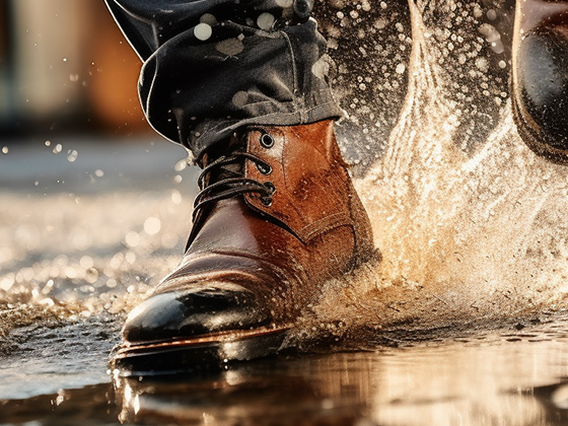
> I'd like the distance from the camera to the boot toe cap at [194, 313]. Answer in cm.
86.3
